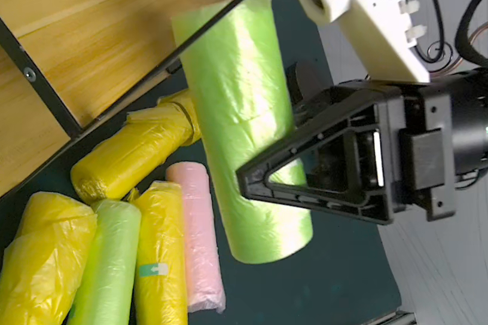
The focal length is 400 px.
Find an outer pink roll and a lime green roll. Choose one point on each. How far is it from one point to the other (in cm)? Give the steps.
Outer pink roll: at (188, 174), depth ≈ 44.1 cm
Lime green roll: at (232, 65), depth ≈ 19.3 cm
Offset in the image plane ≈ 6.3 cm
Depth offset = 44.1 - 19.3 = 24.8 cm
Straight-line distance = √(offset in the image plane² + depth offset²) = √(6.3² + 24.8²) = 25.6 cm
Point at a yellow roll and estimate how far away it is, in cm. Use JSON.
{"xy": [45, 257], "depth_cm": 29.5}
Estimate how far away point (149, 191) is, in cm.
39.4
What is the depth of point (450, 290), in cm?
75.7
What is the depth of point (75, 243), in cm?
31.4
